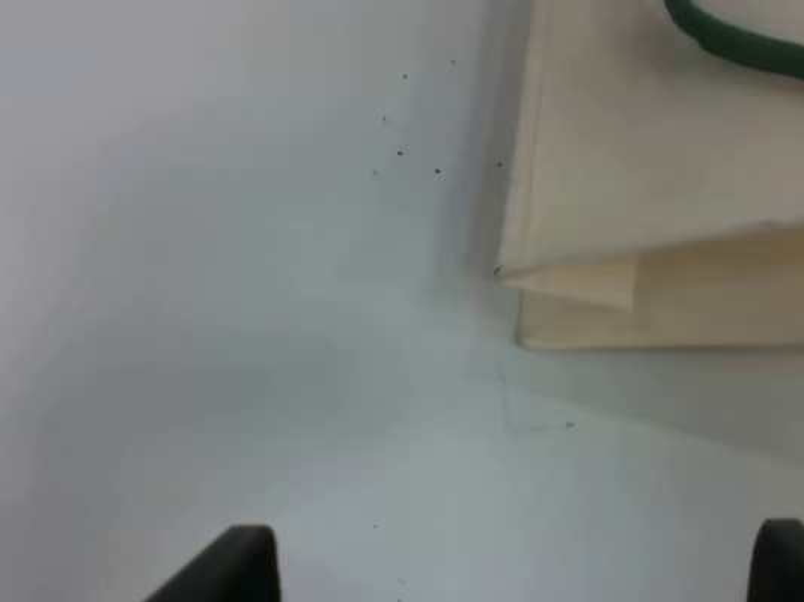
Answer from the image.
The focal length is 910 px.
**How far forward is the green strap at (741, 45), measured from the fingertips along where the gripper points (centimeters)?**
31.8 centimeters

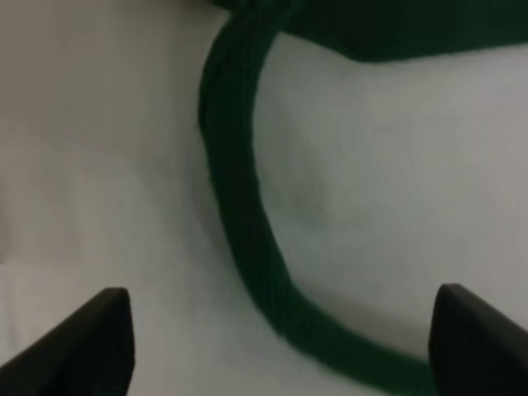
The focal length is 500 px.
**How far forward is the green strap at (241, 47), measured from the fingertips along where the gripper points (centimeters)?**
6.1 centimeters

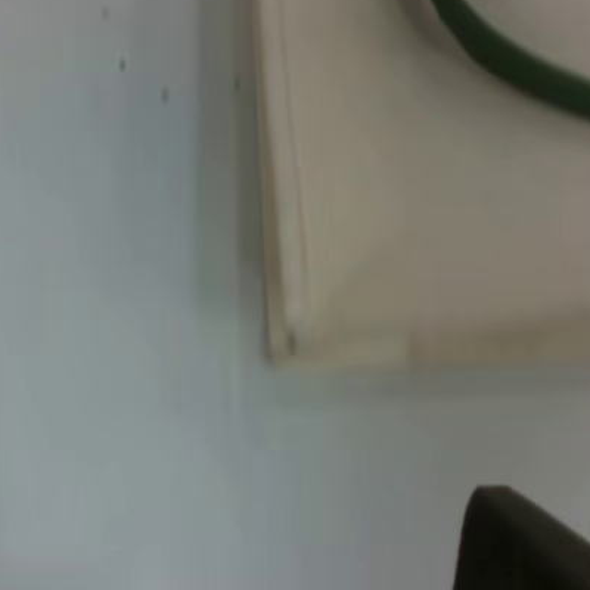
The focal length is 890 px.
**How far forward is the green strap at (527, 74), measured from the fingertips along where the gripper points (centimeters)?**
28.8 centimeters

